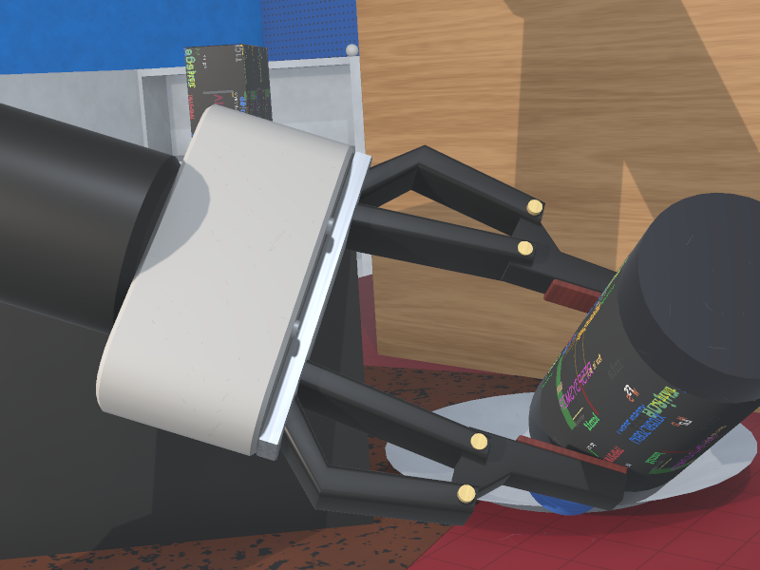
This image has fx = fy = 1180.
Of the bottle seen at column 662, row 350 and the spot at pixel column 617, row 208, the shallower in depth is the bottle seen at column 662, row 350.
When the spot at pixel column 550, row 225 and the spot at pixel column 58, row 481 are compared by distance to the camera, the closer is the spot at pixel column 58, row 481.
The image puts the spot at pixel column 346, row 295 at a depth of 728mm.
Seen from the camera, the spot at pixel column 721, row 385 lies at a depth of 270mm.
